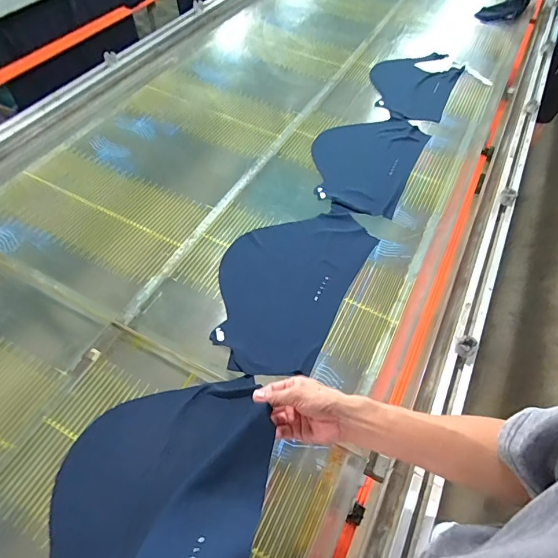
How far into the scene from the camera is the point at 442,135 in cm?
125.0

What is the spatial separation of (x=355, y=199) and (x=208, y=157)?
42.7 cm

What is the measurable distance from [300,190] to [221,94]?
1.566 ft

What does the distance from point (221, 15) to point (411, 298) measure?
1506 mm

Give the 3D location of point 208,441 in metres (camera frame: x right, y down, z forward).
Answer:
(-0.123, 0.286, 0.679)

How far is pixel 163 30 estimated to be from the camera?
144.0 centimetres

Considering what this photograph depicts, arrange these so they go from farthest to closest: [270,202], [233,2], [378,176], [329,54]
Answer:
[233,2] > [329,54] > [378,176] > [270,202]

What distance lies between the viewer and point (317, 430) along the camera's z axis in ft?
1.633

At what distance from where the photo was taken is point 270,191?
3.354 feet

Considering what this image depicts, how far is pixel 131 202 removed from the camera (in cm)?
96.7

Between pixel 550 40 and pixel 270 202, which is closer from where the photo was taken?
pixel 270 202

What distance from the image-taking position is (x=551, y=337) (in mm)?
1747

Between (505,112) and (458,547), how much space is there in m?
1.600

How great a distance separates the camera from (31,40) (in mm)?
1727

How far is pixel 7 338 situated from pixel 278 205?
0.662 metres

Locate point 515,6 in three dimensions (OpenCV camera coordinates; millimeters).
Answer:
(1323, -1521, 2179)

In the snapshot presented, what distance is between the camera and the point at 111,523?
0.586 metres

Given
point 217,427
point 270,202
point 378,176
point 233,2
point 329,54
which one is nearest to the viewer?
point 217,427

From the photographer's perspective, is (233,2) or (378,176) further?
(233,2)

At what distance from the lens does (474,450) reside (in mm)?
436

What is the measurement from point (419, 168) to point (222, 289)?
0.728 meters

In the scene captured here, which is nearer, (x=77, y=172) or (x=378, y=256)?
(x=378, y=256)

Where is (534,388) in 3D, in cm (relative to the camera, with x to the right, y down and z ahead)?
(106.6, 45.8, 158.2)
